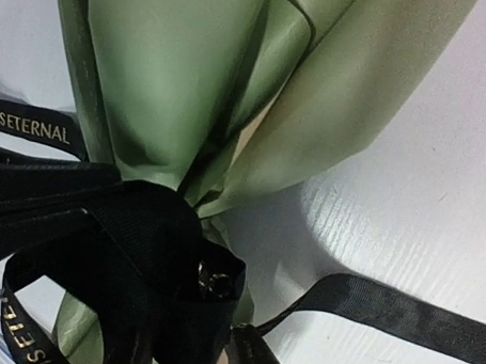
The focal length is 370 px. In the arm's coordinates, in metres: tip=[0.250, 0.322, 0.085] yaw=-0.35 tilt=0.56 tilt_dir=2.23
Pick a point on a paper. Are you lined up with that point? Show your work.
Paper: pixel (197, 38)
Going straight down, the gripper lands at: (200, 336)
Offset right in the image: about -0.006 m
Offset up in the image: about 0.081 m
Image right, in the arm's axes = (cos(yaw), sin(yaw)) = (cos(-0.35), sin(-0.35)) = (0.939, -0.343)
Image up, in the arm's axes = (-sin(yaw), cos(yaw)) = (0.343, 0.939)
Move = offset right * image right + offset up * image up = -0.006 * (0.939, -0.343) + 0.081 * (0.343, 0.939) = (0.022, 0.078) m
New position = tip + move = (0.250, 0.322) + (0.022, 0.078) = (0.272, 0.400) m
Distance to move = sqrt(0.022^2 + 0.078^2) = 0.081 m
Lined up (within 0.02 m)? 0.081 >= 0.02, so no
